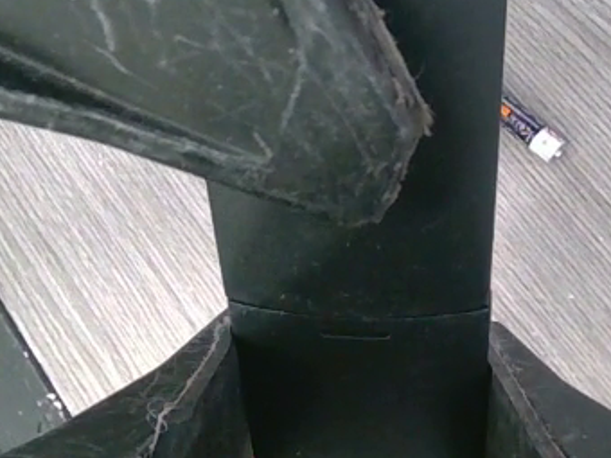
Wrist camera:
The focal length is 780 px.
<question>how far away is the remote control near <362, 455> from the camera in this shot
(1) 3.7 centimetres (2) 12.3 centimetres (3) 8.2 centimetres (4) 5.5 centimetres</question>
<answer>(2)</answer>
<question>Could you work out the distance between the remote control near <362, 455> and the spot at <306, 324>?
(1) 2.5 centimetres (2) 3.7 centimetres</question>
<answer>(1)</answer>
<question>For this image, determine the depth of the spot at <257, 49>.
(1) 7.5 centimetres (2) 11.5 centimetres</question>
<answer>(1)</answer>
